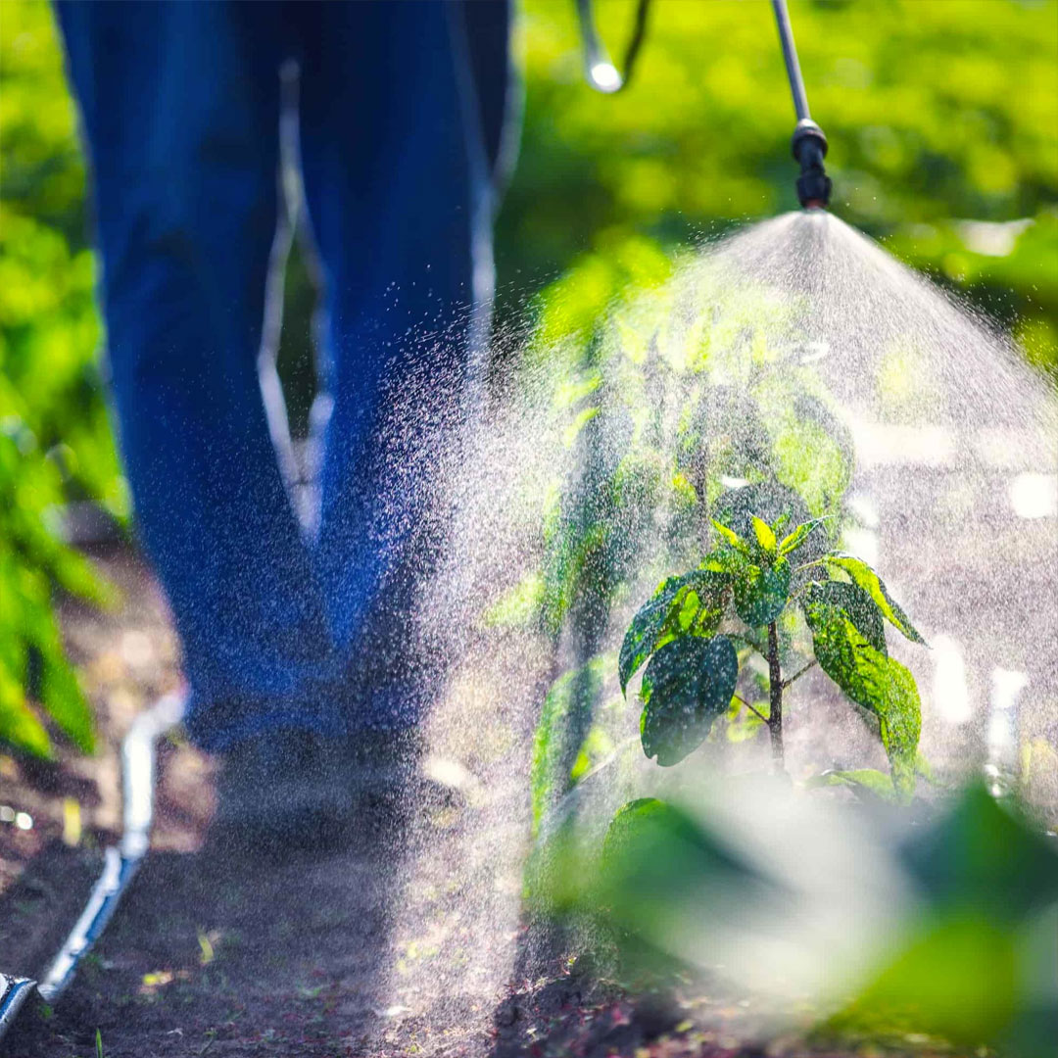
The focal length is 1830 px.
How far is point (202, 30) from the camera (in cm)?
142.0
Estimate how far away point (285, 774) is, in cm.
131.0
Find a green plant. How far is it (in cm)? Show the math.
Location: (755, 622)
Endpoints: (629, 629), (923, 642)
Span in pixels = sqrt((923 - 629)^2 + (642 - 629)^2) = 294 px
True span: about 15.3 cm
Distance from the camera = focal length * true span / span in pixels = 1830 * 15.3 / 294 = 95.2 cm
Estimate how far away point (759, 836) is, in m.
0.90
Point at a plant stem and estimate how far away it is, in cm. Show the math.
Location: (776, 697)
Endpoints: (772, 621), (778, 770)
Span in pixels = sqrt((778 - 772)^2 + (770 - 621)^2) = 149 px
True span: about 8.1 cm
Distance from the camera = focal length * true span / span in pixels = 1830 * 8.1 / 149 = 99.5 cm
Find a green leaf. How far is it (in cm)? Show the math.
Location: (870, 686)
Endpoints: (819, 603), (912, 792)
Span in pixels = sqrt((912 - 819)^2 + (792 - 603)^2) = 211 px
True span: about 10.8 cm
Distance from the camera = focal length * true span / span in pixels = 1830 * 10.8 / 211 = 93.7 cm
